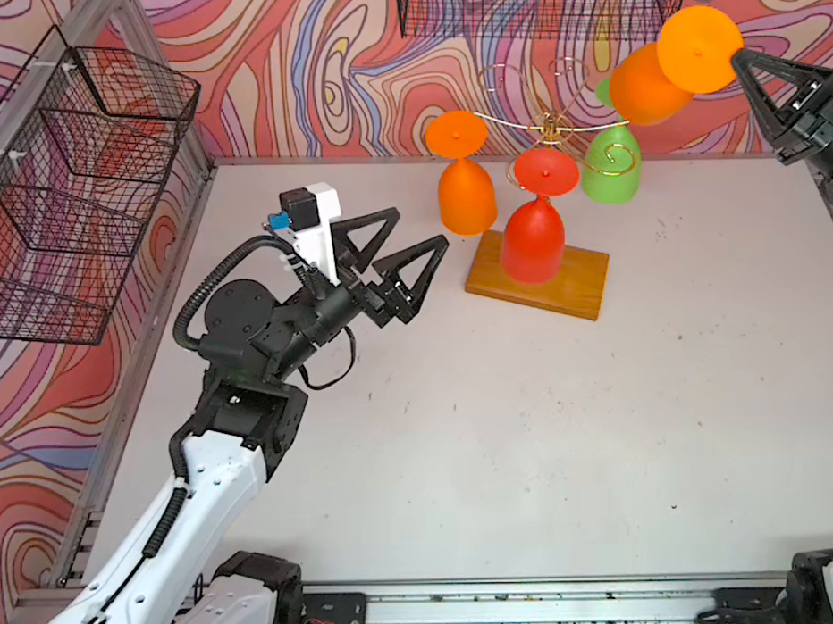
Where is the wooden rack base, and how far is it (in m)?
(579, 287), 1.043 m
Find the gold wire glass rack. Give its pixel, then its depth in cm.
(567, 77), 116.0 cm
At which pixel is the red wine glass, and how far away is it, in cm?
(533, 231), 79.9 cm
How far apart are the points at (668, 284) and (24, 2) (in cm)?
97.5
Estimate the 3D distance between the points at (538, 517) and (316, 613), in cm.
28.6
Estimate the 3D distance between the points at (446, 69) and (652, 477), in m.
0.724
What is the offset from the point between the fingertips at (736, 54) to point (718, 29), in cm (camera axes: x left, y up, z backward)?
1.7, 2.0, 0.2
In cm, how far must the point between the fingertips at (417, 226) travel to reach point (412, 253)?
6.7
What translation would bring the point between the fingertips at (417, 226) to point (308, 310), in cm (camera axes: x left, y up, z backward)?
9.5, -7.8, 6.6
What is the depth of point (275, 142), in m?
1.254
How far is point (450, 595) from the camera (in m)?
0.775
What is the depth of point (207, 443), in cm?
53.9
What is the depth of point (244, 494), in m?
0.534
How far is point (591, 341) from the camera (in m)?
0.994
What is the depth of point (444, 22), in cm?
107.0
